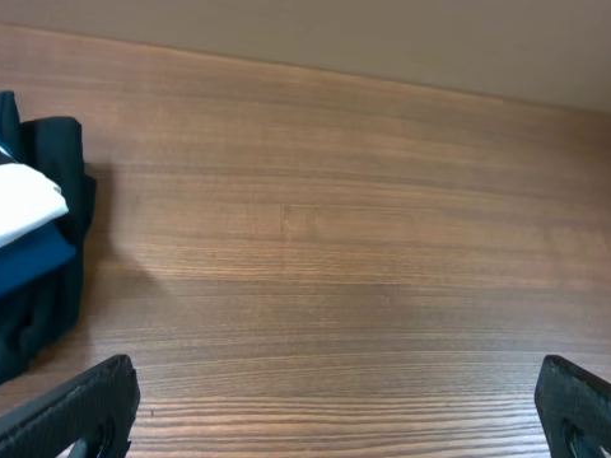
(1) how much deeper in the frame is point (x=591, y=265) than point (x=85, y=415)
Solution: 456 mm.
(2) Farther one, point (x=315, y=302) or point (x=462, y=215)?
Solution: Point (x=462, y=215).
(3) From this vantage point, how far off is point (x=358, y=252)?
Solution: 486 mm.
